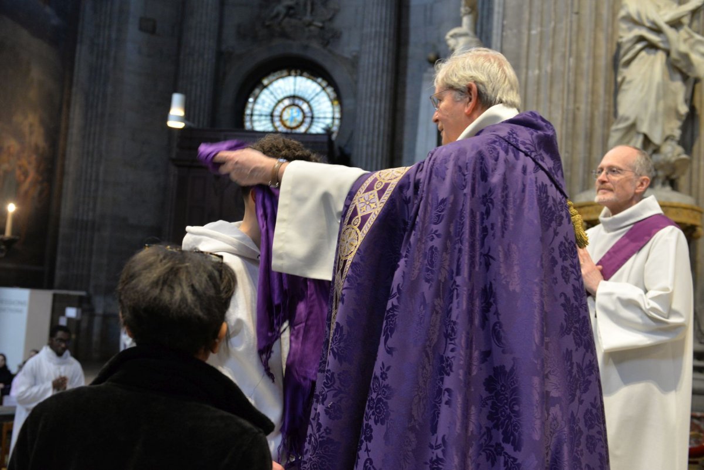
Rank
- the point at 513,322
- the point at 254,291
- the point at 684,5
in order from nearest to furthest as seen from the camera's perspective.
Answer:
1. the point at 513,322
2. the point at 254,291
3. the point at 684,5

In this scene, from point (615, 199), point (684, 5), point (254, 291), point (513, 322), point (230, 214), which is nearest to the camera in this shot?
point (513, 322)

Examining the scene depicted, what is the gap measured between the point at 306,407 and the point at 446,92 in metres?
0.98

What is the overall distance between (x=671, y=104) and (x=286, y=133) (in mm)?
10014

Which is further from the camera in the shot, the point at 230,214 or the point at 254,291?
the point at 230,214

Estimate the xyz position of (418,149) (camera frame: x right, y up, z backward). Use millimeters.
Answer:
(1025, 1309, -11750)

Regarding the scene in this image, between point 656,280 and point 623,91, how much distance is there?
2896 millimetres

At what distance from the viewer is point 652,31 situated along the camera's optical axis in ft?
18.2

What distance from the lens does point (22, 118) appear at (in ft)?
48.1

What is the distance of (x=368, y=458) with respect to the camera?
5.81 feet

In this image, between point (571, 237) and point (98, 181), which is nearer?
point (571, 237)

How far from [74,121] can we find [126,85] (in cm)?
138

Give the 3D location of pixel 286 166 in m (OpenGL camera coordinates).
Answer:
(-0.19, 0.19, -2.16)

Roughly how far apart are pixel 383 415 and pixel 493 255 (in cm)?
47

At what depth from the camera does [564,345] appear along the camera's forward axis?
1.88 m

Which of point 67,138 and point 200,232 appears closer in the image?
point 200,232

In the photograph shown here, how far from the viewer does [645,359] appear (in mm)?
3191

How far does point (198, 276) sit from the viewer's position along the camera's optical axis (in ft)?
4.83

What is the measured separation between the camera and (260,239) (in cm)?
229

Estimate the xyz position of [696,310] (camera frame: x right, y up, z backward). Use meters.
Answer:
(2.37, -0.52, -5.24)

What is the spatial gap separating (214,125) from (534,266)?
16034 millimetres

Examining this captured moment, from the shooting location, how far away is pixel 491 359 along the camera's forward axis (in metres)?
1.81

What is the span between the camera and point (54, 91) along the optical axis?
624 inches
